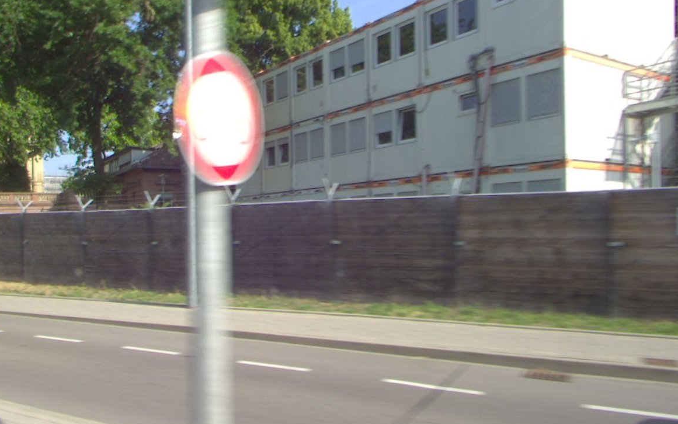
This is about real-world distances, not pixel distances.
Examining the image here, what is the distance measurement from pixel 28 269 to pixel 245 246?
7675mm

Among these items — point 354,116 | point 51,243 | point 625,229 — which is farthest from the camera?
point 354,116

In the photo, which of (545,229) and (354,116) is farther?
(354,116)

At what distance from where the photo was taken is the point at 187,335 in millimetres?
9229

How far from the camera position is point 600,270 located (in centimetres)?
1012

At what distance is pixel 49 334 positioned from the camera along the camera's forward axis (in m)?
9.09

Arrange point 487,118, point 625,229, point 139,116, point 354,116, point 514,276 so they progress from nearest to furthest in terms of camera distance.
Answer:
point 625,229, point 514,276, point 487,118, point 139,116, point 354,116

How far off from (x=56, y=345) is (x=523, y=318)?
7392 millimetres

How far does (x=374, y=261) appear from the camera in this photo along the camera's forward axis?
11641 mm

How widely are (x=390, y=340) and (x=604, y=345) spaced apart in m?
2.73

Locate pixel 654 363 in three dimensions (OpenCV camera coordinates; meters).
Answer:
(3.57, 1.68, 7.11)

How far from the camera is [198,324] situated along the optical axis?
9.63m

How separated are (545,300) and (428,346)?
3.31 meters

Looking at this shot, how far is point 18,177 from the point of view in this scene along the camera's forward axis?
5914cm

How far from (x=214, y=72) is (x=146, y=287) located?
12.5m

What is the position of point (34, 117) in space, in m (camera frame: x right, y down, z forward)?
(-30.31, -9.22, 54.01)

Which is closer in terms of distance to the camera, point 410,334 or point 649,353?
point 649,353

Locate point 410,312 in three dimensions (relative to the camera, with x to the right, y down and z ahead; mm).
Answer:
(1218, 1685, 10237)

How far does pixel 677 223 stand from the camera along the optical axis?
31.8ft

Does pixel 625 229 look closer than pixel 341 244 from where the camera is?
Yes

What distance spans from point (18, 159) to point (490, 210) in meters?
55.7

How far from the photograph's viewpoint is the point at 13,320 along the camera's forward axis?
10.6 metres

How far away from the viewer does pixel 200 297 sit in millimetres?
12752
